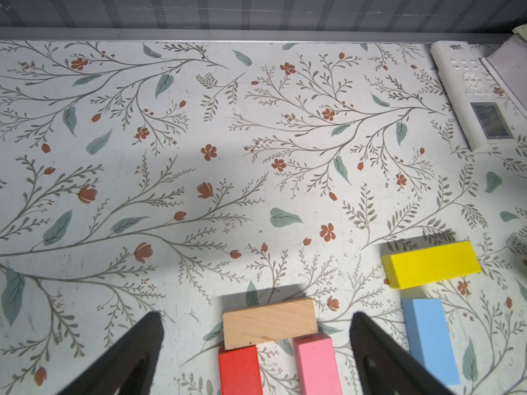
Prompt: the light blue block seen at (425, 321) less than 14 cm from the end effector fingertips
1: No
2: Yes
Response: 1

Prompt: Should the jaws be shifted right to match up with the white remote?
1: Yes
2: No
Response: 1

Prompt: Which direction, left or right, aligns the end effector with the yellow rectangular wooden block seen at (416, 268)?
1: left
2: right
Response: 2

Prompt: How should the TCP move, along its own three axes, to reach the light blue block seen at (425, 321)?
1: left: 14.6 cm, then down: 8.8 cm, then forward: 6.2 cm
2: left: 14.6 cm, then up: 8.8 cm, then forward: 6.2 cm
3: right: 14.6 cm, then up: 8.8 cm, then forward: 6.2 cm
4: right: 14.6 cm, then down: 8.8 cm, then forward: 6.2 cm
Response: 4

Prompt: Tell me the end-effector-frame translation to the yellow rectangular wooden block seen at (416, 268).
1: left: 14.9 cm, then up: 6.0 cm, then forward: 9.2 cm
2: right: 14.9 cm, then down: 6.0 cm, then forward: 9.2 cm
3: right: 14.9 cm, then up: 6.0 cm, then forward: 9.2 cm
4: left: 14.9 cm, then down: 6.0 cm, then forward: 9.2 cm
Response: 2

